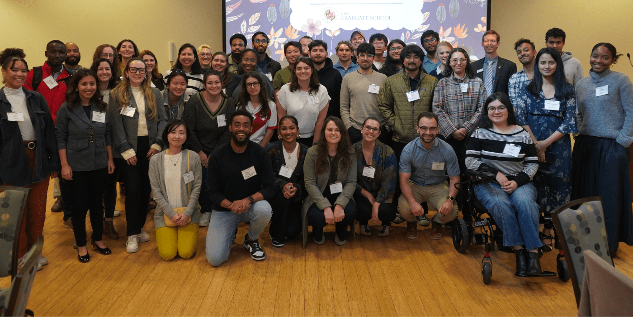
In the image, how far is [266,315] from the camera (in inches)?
93.8

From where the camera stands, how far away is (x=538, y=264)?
2.82 meters

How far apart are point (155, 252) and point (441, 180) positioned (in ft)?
8.16

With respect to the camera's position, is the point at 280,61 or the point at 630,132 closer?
the point at 630,132

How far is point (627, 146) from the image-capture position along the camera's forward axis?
10.6ft

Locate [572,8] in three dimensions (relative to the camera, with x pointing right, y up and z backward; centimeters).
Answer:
(412, 241, -667)

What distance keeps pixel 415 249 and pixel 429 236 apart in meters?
0.36

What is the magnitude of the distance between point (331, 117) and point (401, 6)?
396cm

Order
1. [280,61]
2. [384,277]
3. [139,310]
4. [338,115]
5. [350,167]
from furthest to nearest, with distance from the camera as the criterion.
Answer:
[280,61]
[338,115]
[350,167]
[384,277]
[139,310]

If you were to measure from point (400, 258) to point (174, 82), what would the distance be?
7.98 feet

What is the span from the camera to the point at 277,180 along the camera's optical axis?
138 inches

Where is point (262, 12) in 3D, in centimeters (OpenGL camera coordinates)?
(-86, 233, -662)

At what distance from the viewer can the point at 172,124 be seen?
3.27m

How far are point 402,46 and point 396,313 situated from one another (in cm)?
307

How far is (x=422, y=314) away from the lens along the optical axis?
2393 mm

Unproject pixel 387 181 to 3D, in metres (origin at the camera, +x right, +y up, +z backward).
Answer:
(0.62, -0.20, -3.58)

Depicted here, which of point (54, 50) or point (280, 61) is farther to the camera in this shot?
point (280, 61)

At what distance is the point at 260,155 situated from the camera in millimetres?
3297

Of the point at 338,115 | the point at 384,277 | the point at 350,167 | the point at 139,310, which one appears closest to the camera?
the point at 139,310

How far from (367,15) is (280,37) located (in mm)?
1437

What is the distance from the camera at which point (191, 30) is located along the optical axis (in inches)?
269

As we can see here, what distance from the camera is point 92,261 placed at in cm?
312

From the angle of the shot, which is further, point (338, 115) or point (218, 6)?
point (218, 6)
